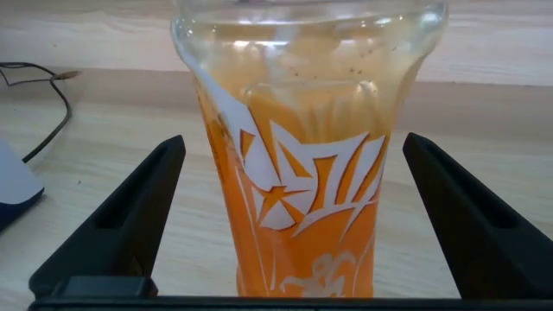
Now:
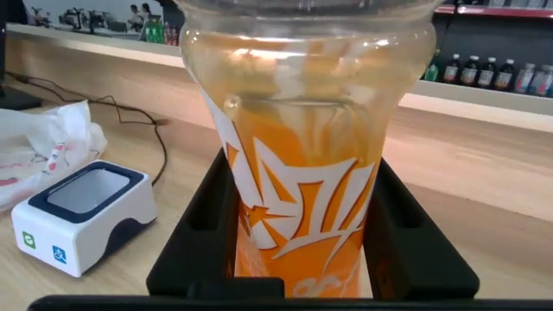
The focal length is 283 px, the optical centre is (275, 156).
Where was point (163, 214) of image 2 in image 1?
[57, 184]
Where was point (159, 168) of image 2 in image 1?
[54, 127]
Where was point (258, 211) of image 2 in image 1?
on the gripper
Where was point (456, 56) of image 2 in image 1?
out of view
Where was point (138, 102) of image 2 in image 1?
[33, 57]
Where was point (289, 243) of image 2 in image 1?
moved
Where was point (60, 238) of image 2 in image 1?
out of view
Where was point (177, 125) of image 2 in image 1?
[88, 75]
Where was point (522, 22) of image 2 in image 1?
out of view
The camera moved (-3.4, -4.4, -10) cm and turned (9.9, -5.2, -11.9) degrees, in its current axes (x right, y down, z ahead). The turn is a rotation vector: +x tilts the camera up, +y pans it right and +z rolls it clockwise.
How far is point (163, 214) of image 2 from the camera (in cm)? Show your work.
In image 1: (57, 184)
Lens distortion: small
Corrected for the turn = (57, 184) rotated by (-9.9, 5.2, 11.9) degrees = (86, 189)
Disparity in x = 86 - 163 = -77 px
Pixels from centre = 86 - 275 = -189 px
Depth = (focal length × move right - pixels from centre × move ahead) / disparity = (283 × (-3.4) - (-189) × (-10)) / (-77) = (-962.2 - 1890) / (-77) = -2852.2 / (-77) = 37.0 cm
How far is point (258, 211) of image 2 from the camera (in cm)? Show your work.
In image 1: it moves with the camera, so can't triangulate
Depth ≈ 8.4 cm
